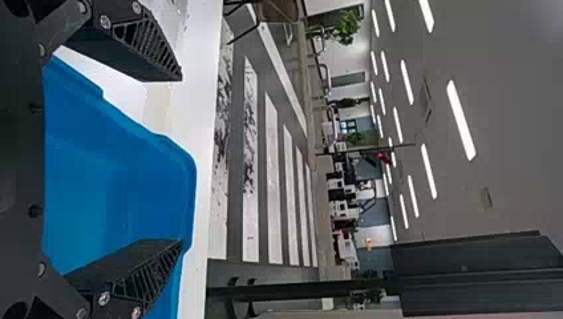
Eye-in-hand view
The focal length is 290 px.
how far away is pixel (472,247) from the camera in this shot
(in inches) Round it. 52
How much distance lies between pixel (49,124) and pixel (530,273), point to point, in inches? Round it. 66
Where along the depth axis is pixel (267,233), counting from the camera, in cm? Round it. 320
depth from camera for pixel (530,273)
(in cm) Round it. 122
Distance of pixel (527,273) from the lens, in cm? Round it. 123
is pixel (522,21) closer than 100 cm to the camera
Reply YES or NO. NO
